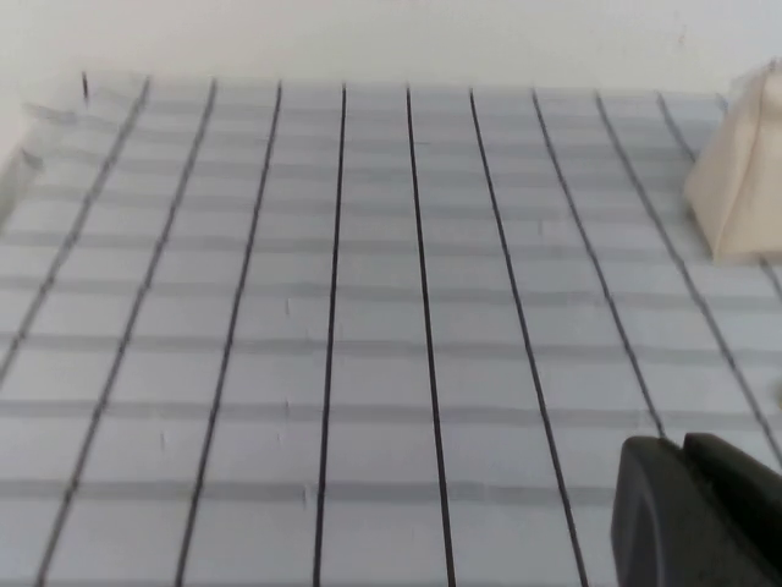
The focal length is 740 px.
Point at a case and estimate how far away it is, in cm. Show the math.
Position in the image: (744, 171)
Opposite edges: (732, 100), (732, 263)
Apparent size = 263 - 100 = 163 px
Real size: about 9.2 cm
Depth = focal length * real size / apparent size = 740 * 9.2 / 163 = 41.8 cm
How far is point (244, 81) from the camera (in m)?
0.586
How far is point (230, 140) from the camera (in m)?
0.519
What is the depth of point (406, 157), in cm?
51.0
